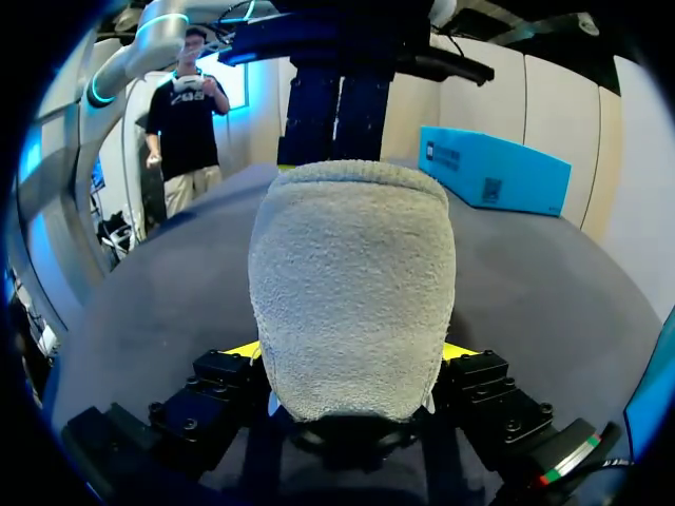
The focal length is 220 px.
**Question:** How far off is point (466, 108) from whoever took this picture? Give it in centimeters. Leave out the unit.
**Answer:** 134.6

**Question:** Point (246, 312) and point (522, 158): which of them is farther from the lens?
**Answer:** point (522, 158)

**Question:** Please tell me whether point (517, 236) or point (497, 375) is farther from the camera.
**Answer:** point (517, 236)

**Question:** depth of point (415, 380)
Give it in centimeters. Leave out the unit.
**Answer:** 5.6

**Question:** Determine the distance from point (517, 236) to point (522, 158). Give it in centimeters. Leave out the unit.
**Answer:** 17.4

